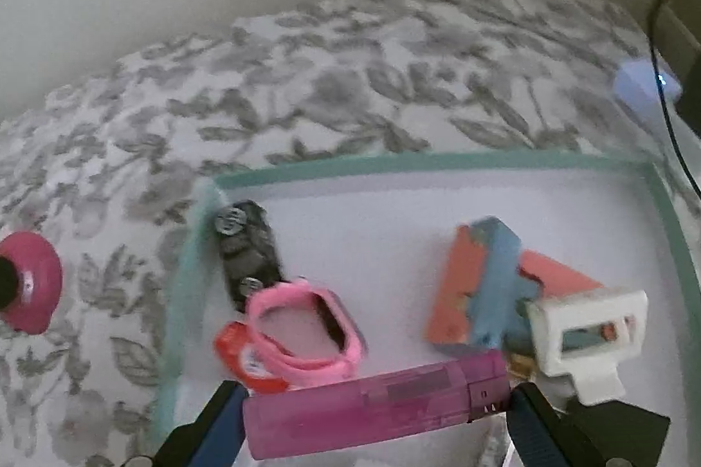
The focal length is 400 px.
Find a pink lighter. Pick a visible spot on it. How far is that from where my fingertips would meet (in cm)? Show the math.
Where the fingertips would meet: pixel (377, 387), depth: about 12.9 cm
Pink lighter: pixel (354, 413), depth: about 10.5 cm
Ahead = object depth - fingertip depth = 10.5 - 12.9 = -2.4 cm
Right of the fingertips: about -0.7 cm
Down from the fingertips: about 0.1 cm
Total distance = sqrt(ahead^2 + right^2 + down^2) = sqrt((-2.4)^2 + (-0.7)^2 + 0.1^2) = 2.5 cm
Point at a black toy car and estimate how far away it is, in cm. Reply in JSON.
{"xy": [244, 235], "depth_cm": 21.2}
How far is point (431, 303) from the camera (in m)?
0.209
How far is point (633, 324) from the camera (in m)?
0.148
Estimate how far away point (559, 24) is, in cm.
31.6
